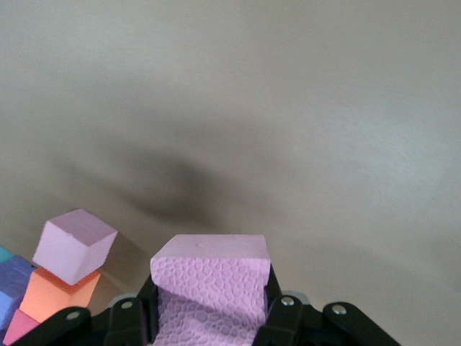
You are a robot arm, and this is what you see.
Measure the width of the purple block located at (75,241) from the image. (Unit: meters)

0.089 m

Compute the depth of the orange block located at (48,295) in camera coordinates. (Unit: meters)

0.340 m

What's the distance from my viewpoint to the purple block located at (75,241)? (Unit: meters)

0.318 m

